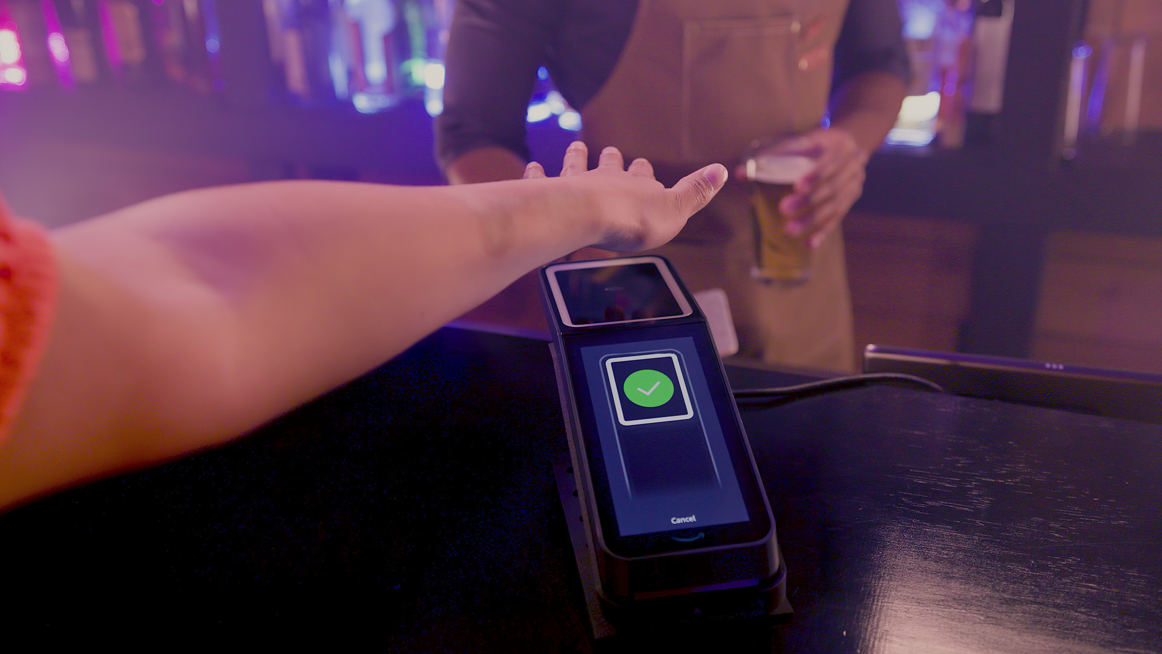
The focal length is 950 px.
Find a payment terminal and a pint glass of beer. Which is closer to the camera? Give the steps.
Payment terminal: pixel (659, 445), depth: about 49.2 cm
Pint glass of beer: pixel (767, 214), depth: about 96.9 cm
Comparison: 49.2 < 96.9
Answer: payment terminal
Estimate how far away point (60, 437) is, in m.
0.354
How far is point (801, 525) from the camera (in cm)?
52.8
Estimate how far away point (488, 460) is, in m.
0.596
